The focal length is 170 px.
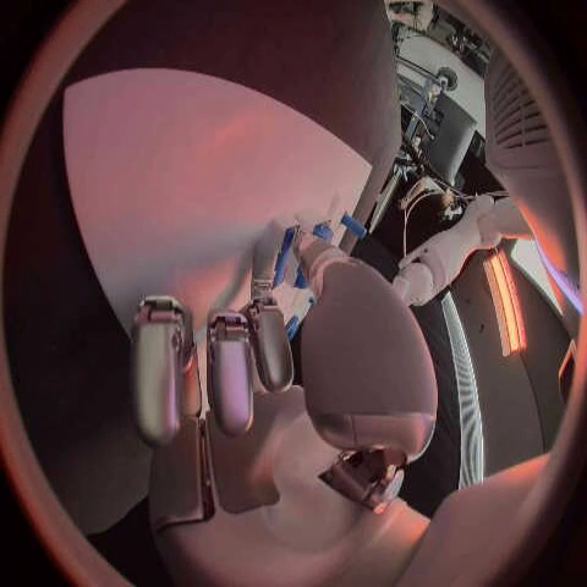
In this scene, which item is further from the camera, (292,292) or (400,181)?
(400,181)

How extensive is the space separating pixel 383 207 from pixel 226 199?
2.020 metres

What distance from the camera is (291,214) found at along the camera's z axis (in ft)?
0.441

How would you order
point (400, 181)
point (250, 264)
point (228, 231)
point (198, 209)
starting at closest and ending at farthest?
point (198, 209)
point (228, 231)
point (250, 264)
point (400, 181)

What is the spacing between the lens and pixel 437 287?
31.8 cm

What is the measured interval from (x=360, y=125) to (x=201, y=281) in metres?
0.207

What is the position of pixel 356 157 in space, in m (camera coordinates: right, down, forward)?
(0.090, -0.146, 0.182)

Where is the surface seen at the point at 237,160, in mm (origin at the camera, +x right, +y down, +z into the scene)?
(-24, -51, 68)

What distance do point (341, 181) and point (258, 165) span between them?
14.8 centimetres

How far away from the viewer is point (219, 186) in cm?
6.8

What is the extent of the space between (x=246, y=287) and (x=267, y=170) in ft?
0.255

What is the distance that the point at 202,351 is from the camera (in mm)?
127

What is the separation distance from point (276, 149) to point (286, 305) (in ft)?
0.671

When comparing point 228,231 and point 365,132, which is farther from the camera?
point 365,132

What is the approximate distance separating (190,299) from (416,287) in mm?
448

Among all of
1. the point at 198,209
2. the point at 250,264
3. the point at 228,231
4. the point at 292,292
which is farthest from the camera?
the point at 292,292

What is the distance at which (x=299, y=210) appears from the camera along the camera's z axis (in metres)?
0.141

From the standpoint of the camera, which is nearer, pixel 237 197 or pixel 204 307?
pixel 237 197

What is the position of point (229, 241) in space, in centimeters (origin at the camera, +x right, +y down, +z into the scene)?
(-3.6, -2.5, 9.3)

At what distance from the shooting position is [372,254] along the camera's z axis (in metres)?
2.163

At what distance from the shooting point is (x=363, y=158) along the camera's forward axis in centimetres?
20.7

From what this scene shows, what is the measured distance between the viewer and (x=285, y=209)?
0.124 m

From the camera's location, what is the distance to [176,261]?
0.069m
